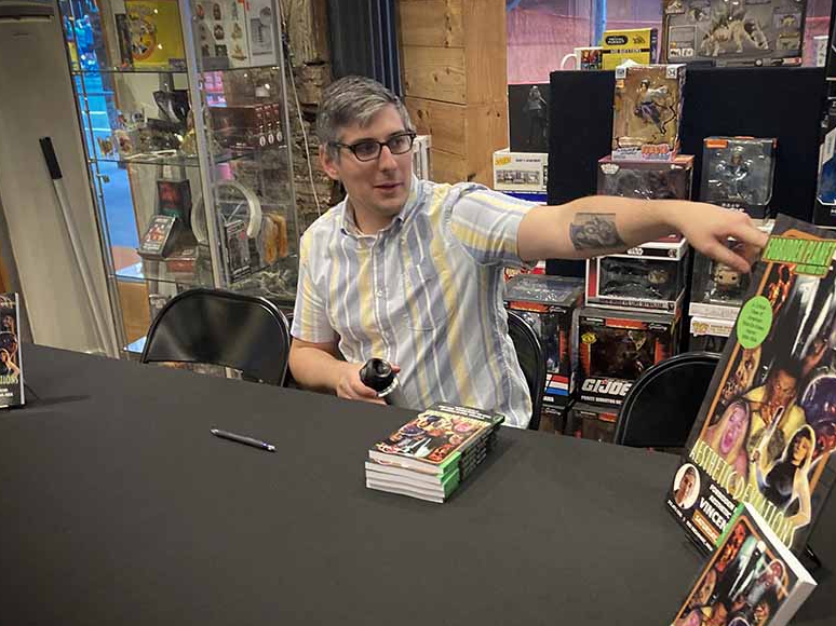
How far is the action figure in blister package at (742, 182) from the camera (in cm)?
259.8
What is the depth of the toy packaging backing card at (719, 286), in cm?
269.5
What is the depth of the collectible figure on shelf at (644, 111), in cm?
256.6
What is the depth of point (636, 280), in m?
2.785
